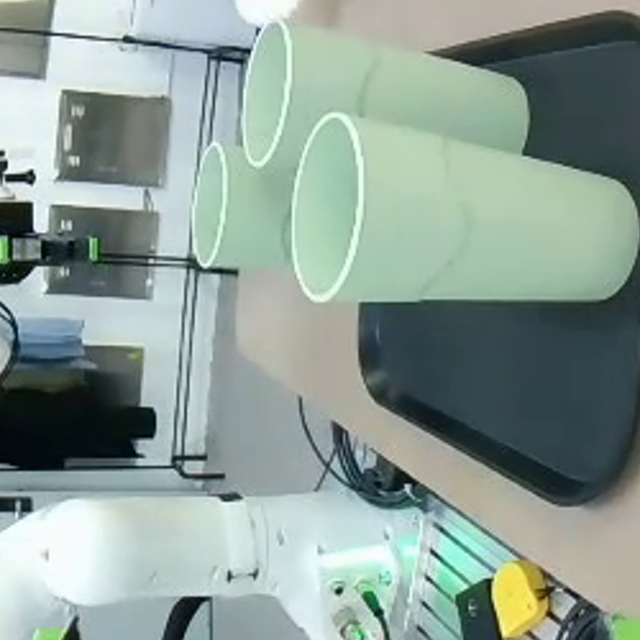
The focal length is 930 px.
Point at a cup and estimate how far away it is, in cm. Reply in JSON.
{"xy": [405, 213], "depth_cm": 38.5}
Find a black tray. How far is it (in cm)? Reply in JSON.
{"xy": [531, 387], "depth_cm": 53.2}
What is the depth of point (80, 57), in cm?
402.3
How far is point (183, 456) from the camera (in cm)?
448.1
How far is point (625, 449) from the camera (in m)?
0.441
